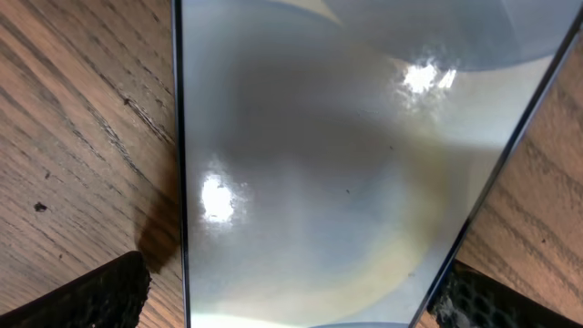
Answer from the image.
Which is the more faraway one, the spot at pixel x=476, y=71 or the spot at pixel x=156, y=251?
the spot at pixel x=156, y=251

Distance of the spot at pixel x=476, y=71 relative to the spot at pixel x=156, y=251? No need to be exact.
10 centimetres

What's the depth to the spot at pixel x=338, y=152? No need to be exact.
8 centimetres

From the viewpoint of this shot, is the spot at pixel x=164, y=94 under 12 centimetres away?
yes

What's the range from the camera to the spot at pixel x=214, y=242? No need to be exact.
9 centimetres

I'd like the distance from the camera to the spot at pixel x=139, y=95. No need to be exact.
7 centimetres

